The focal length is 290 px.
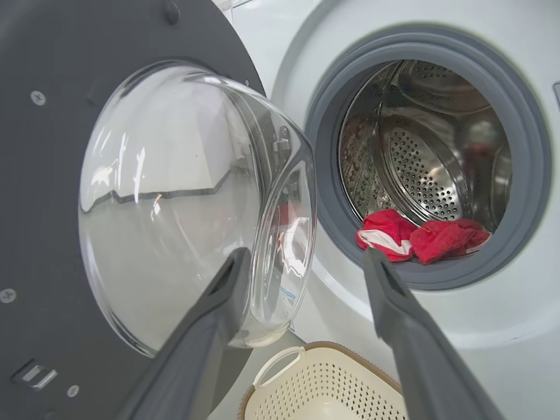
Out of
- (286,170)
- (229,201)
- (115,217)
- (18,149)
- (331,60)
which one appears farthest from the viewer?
(331,60)

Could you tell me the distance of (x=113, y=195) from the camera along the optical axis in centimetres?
19.1

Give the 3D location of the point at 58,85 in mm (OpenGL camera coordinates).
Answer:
(-125, 71, -163)

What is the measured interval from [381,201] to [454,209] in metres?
0.171

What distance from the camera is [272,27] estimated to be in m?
0.419

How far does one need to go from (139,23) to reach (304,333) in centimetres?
63.2

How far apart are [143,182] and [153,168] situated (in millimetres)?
12

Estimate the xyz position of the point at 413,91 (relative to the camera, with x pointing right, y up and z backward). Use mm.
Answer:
(295, 263, -609)

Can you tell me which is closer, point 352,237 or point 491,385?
point 491,385

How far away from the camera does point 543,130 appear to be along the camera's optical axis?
236mm

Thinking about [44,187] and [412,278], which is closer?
[44,187]

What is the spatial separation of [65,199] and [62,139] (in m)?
0.035

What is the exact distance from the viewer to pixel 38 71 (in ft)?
0.504

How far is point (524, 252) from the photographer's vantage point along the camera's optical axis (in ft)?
0.920

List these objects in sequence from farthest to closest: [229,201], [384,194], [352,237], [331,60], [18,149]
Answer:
[384,194] > [352,237] > [331,60] > [229,201] > [18,149]

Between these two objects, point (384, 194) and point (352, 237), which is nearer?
point (352, 237)

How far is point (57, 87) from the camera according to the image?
0.163m

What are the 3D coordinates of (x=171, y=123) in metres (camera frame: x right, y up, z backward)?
(-0.082, 0.065, -0.219)

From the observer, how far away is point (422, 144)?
658 mm

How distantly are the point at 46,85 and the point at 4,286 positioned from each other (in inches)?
4.24

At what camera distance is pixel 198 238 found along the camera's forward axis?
228mm

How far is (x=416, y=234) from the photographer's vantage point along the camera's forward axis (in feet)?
1.453

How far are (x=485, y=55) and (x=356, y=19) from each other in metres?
0.154
